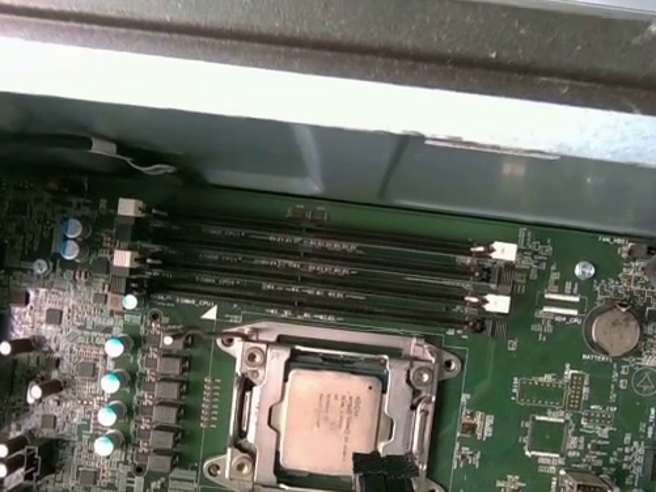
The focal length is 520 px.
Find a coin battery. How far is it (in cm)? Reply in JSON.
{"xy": [613, 331], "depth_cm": 21.3}
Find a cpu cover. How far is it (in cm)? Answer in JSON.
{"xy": [261, 394], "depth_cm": 21.1}
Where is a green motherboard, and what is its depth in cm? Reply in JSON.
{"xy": [547, 389], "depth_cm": 21.9}
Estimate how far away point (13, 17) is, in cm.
6.9
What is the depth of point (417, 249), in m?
0.215
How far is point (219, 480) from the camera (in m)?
0.218
